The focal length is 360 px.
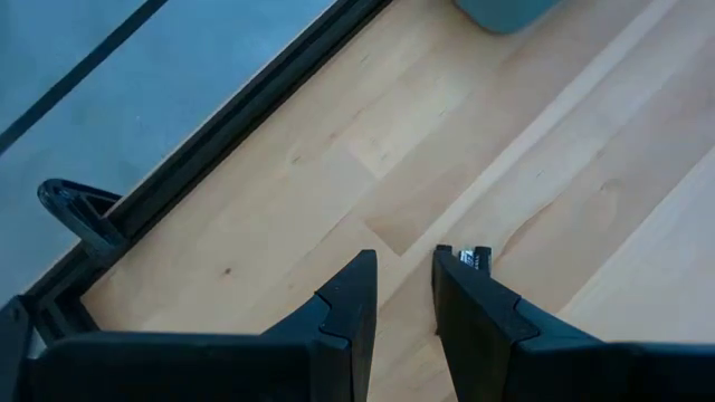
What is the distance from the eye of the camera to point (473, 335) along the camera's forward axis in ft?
0.239

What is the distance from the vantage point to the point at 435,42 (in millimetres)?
274

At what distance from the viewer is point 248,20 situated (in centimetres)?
130.4

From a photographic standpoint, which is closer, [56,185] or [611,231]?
[611,231]

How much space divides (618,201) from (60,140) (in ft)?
5.427

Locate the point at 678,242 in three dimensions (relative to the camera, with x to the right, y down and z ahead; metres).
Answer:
(0.198, 0.024, 0.223)

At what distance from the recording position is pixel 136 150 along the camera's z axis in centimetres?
123.9

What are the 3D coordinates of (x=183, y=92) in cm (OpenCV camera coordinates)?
(-62.5, -39.8, 126.9)

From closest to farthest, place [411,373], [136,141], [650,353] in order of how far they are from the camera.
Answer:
[650,353] < [411,373] < [136,141]

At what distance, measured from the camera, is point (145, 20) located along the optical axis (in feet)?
4.480

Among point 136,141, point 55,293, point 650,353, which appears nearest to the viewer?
point 650,353

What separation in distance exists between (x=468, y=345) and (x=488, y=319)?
0.043 ft

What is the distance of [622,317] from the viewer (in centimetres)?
21.8

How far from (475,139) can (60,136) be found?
5.172ft

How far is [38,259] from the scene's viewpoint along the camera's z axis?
1196 mm

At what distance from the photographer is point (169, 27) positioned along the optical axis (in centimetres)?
134.4

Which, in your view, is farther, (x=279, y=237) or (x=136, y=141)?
(x=136, y=141)

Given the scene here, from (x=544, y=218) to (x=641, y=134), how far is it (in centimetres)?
8.8

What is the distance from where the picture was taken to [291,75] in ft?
0.887

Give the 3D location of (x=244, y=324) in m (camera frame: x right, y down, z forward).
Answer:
(-0.079, 0.081, 0.245)

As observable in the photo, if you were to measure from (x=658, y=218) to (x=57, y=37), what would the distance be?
6.334 feet

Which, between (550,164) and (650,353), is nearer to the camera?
(650,353)

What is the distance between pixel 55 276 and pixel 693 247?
421mm
